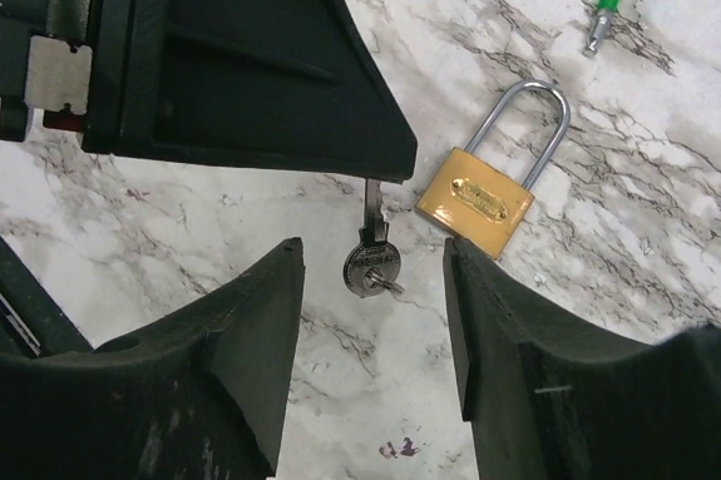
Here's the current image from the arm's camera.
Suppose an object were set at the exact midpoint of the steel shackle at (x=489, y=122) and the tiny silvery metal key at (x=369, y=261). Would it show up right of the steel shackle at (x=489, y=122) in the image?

No

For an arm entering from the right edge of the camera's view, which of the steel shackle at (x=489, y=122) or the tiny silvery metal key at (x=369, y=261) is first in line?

The steel shackle

